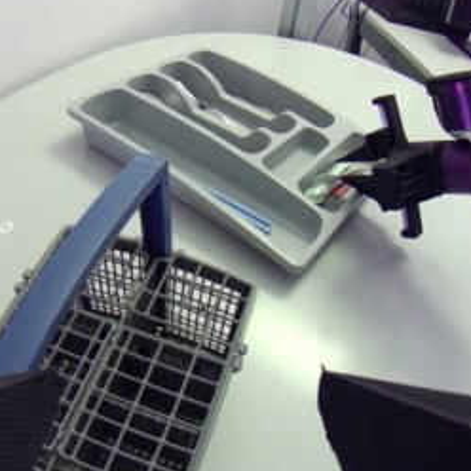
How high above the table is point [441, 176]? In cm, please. 13.1 cm.
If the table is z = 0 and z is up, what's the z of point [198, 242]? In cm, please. 0.0 cm.
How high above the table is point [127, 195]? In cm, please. 21.4 cm.
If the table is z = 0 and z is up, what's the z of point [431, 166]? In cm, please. 13.5 cm.
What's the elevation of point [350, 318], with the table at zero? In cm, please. 0.0 cm.
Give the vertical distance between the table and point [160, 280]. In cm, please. 11.1 cm.
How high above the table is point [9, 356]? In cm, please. 21.6 cm.
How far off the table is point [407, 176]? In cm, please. 12.5 cm.
